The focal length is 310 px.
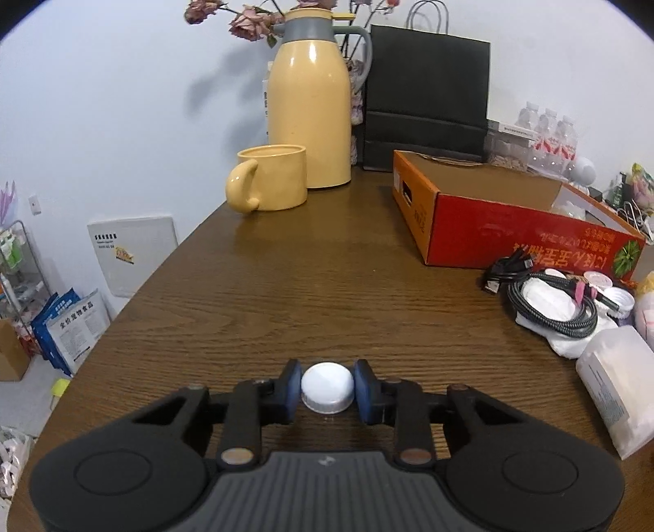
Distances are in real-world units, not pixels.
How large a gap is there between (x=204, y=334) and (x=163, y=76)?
2.662ft

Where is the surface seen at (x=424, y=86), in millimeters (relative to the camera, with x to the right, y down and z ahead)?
(193, -418, 481)

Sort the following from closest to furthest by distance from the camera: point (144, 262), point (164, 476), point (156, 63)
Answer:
point (164, 476) → point (156, 63) → point (144, 262)

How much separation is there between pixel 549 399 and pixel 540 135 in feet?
2.320

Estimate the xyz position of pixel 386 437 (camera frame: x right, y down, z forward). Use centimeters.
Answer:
(3.0, 7.3, 14.2)

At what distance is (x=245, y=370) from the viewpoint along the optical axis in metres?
0.178

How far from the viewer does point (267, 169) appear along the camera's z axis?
0.355 meters

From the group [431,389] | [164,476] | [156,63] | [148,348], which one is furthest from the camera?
[156,63]

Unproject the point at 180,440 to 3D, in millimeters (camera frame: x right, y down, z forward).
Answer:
(-36, 36, 62)

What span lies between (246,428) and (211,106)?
2.670 feet

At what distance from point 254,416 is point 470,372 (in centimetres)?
14.8

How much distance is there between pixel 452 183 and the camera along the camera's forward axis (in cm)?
43.6

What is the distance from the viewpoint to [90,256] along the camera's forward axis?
944mm

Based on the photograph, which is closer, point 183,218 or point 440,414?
point 440,414

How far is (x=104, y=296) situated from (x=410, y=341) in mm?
1337

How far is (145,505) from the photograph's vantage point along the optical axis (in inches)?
1.51

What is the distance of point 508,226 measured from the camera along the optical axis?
24.0 centimetres

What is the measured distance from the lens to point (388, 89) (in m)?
0.497

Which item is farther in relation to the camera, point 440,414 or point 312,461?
point 440,414

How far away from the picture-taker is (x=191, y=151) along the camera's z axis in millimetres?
705

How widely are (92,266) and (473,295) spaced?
52.00 inches

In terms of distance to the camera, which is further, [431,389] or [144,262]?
[144,262]

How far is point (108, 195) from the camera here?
31.19 inches
